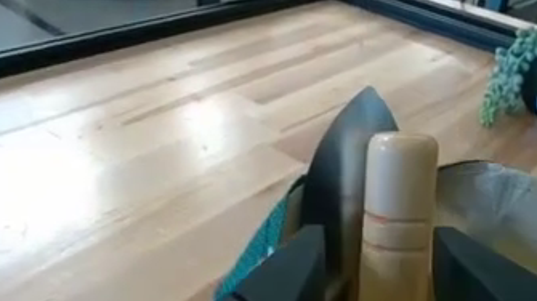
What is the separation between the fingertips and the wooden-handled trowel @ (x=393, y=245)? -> That's about 0.8 centimetres.
